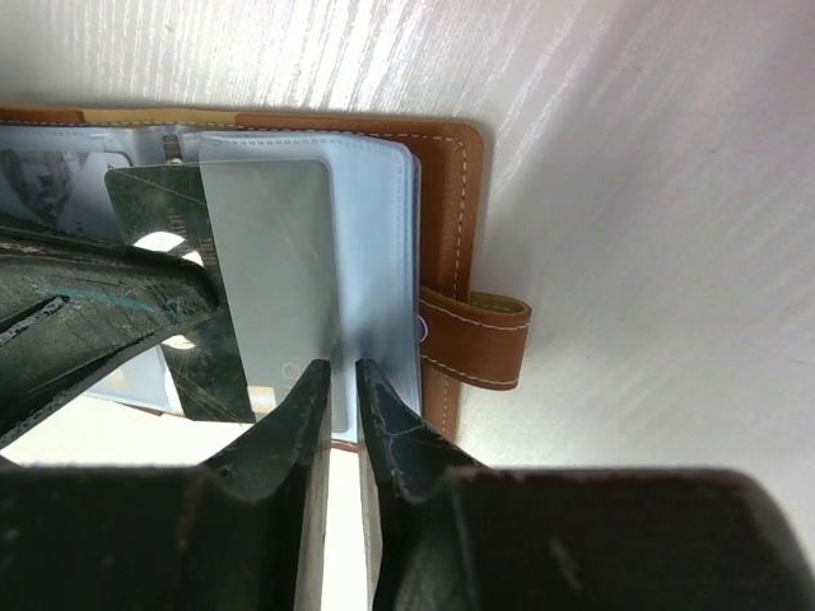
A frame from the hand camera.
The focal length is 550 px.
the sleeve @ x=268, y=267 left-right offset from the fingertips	0.7 inches left.
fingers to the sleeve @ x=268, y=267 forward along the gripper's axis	0.6 inches.
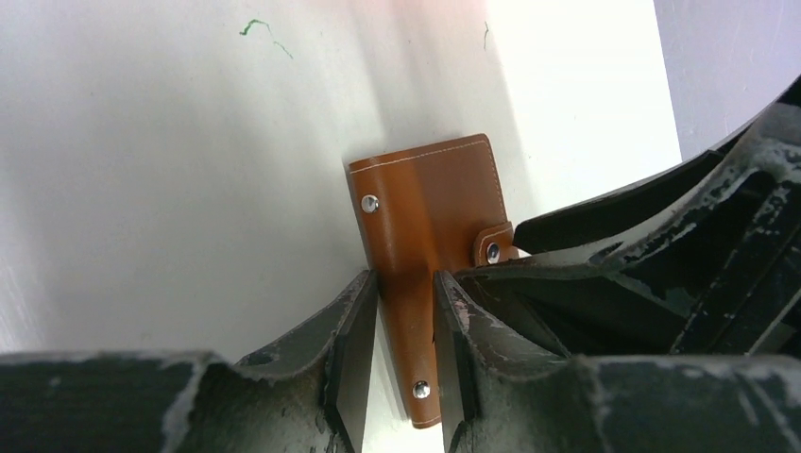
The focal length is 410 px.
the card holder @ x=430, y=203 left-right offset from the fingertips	0.4 inches right.
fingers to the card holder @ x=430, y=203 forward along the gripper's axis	1.2 inches.
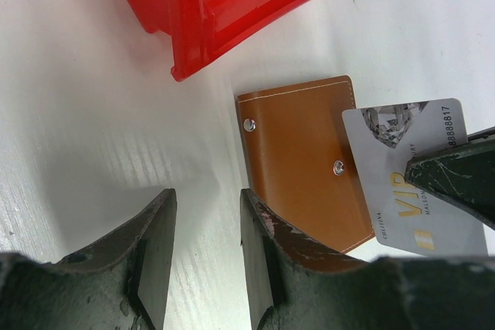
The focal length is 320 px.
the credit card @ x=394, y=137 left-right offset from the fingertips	3.5 inches right.
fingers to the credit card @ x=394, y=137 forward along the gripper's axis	0.8 inches.
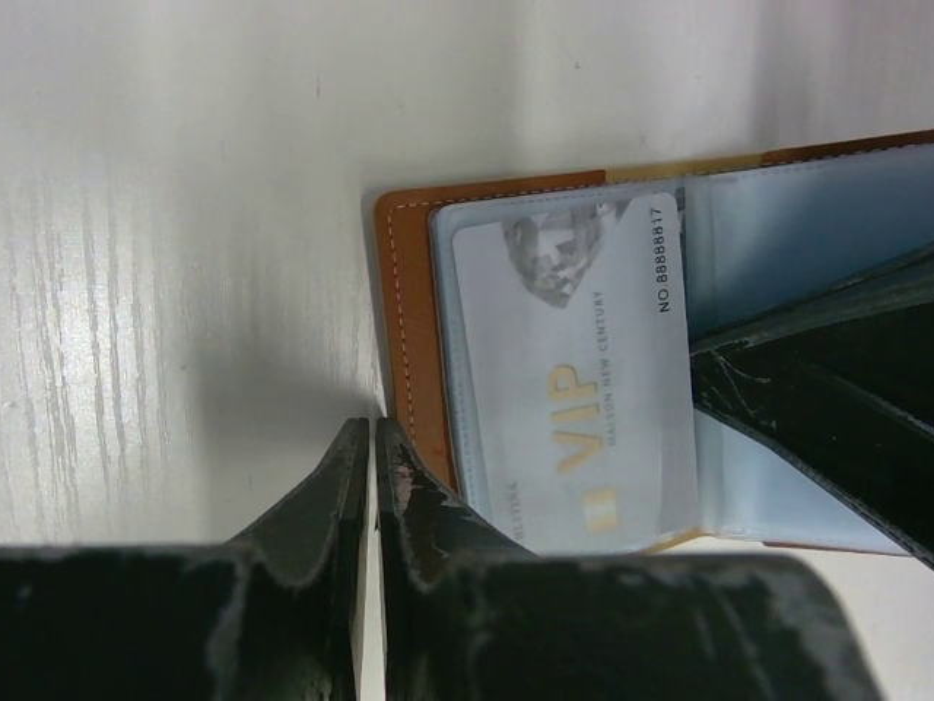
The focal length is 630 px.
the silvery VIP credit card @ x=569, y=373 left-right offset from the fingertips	1.8 inches right.
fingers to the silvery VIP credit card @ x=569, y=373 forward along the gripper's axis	0.4 inches.
